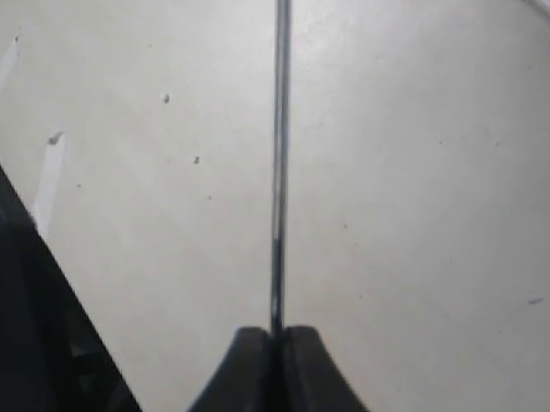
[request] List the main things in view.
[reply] Metal rod, dark gripper tips, pale speckled surface, black object, whitish strip
[request] Figure out whether the point at [448, 36] or the rod at [278, 121] is nearer the camera.
[reply] the point at [448, 36]
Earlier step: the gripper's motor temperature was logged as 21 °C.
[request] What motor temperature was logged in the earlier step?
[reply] The logged motor temperature was 21 °C.
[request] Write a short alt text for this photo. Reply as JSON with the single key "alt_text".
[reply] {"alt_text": "A thin metal rod at a dark gripper, above a pale, speckled surface"}
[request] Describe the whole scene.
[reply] A thin, shiny metal rod runs from the top of the view down to the dark tips of a gripper at the bottom. Behind it is a pale surface with scattered dark specks and marks. A black object fills the lower left corner, with a whitish strip near it.
[request] I'd like the distance from the camera to the point at [56, 49]. Use inches.
[reply] around 16.9 in
[request] Based on this photo, what's the distance between the rod at [278, 121] and the point at [448, 36]? Use inches.
[reply] around 3.4 in
